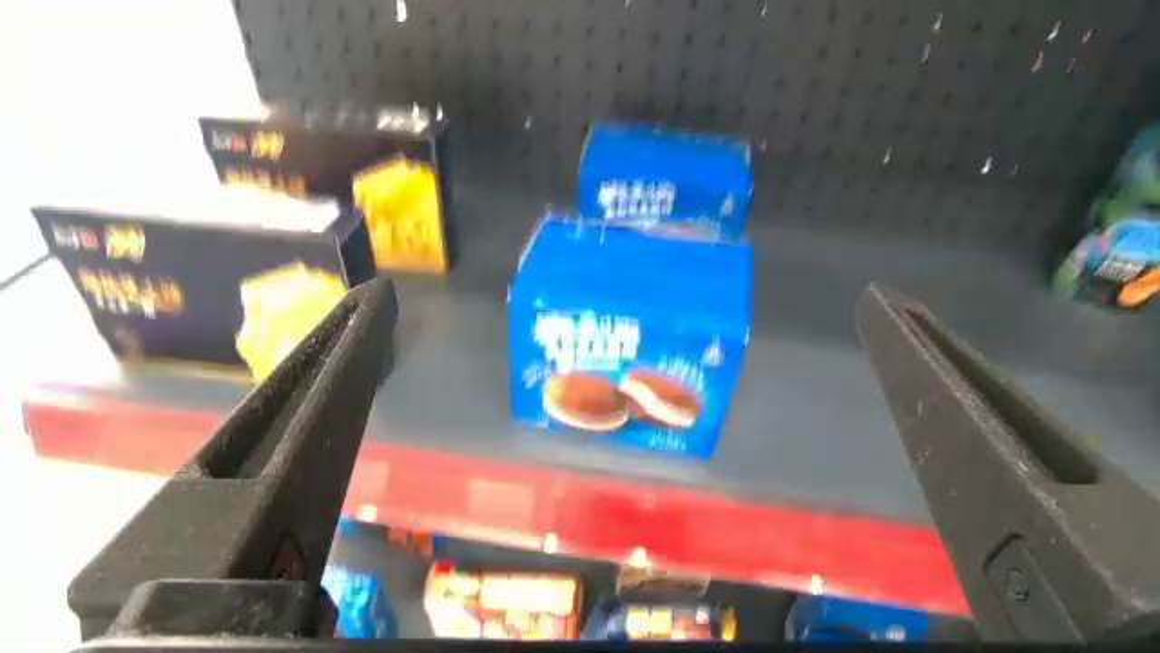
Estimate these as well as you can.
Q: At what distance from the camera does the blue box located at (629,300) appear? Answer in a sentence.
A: The distance between the lens and the blue box located at (629,300) is 27.2cm.
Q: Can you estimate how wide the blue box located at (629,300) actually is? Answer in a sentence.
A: The width across the blue box located at (629,300) works out to 10.8cm.
